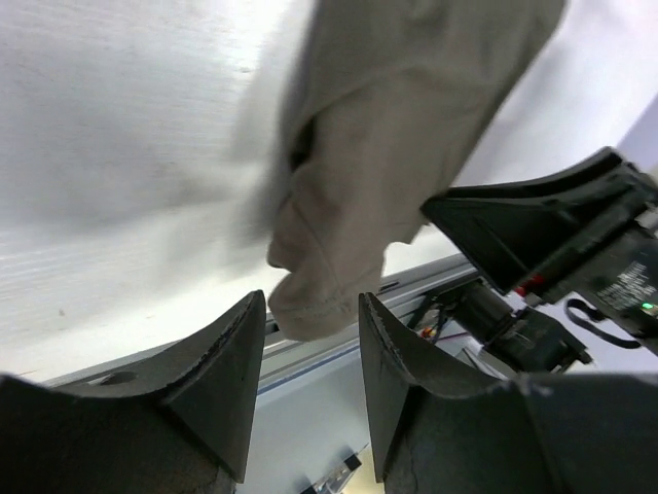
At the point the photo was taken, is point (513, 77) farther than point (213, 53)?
Yes

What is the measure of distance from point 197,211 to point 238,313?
0.242 ft

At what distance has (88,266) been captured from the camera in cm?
15.8

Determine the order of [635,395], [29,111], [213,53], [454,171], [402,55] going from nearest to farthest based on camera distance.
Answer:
1. [635,395]
2. [29,111]
3. [213,53]
4. [402,55]
5. [454,171]

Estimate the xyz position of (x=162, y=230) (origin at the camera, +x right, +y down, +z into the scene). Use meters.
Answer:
(-0.069, -0.009, 0.169)

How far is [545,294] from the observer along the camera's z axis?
25.5cm

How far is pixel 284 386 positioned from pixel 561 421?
1.163 feet

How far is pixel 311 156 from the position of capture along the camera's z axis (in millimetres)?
171

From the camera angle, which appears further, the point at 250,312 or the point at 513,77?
the point at 513,77

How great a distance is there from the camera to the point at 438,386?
65 mm

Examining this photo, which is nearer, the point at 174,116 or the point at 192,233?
the point at 174,116

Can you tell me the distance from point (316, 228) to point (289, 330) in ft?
0.18

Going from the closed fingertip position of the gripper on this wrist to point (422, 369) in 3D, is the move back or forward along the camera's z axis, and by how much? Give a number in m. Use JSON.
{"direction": "back", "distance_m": 0.072}

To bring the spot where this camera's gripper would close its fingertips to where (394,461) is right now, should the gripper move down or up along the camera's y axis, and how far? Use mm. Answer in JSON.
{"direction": "down", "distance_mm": 22}

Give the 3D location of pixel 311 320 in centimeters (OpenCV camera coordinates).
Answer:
(-0.8, 3.3, 19.4)

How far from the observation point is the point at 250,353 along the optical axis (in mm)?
118

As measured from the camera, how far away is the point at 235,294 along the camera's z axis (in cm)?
23.1

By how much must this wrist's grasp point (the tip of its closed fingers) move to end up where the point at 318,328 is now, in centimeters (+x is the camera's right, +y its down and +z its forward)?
(0.1, 2.1, 4.9)

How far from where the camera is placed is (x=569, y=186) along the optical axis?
266 mm

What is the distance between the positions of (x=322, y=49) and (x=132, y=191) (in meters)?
0.09

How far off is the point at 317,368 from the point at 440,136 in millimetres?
248

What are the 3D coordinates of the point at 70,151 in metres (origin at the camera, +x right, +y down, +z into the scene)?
(-0.081, -0.032, 0.127)

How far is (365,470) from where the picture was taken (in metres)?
0.86

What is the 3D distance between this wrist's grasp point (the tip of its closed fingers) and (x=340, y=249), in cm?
3.9

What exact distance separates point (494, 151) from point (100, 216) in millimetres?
292

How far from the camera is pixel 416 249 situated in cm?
35.6

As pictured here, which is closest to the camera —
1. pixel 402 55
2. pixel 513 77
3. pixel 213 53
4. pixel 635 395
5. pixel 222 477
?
pixel 635 395
